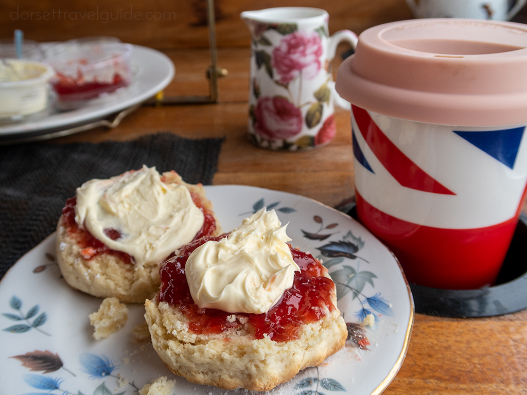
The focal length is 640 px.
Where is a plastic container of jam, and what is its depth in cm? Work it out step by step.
Pixel: (88, 69)
Opposite edges: (51, 81), (130, 56)
Apparent size = sqrt((130 - 51)**2 + (81 - 56)**2) = 83 px
Physical size ~ 5.6 cm
Distance from the camera = focal length * physical size / apparent size = 640 * 5.6 / 83 = 43.2 cm
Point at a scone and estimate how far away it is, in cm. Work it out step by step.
Pixel: (244, 333)
Opposite edges: (145, 315), (339, 315)
Apparent size = 339 - 145 = 194 px
Physical size ~ 6.6 cm
Distance from the camera = focal length * physical size / apparent size = 640 * 6.6 / 194 = 21.8 cm
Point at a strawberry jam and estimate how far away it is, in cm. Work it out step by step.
Pixel: (262, 324)
Opposite edges: (159, 292), (333, 305)
Apparent size = sqrt((333 - 159)**2 + (305 - 292)**2) = 174 px
Physical size ~ 6.0 cm
Distance from the camera = focal length * physical size / apparent size = 640 * 6.0 / 174 = 22.1 cm
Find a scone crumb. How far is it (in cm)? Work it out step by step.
Pixel: (108, 318)
Opposite edges: (93, 337), (121, 303)
Apparent size = sqrt((121 - 93)**2 + (337 - 303)**2) = 44 px
Physical size ~ 1.7 cm
Distance from the camera = focal length * physical size / apparent size = 640 * 1.7 / 44 = 24.7 cm
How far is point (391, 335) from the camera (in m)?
0.222
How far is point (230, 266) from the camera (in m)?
0.224
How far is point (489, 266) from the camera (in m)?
0.258
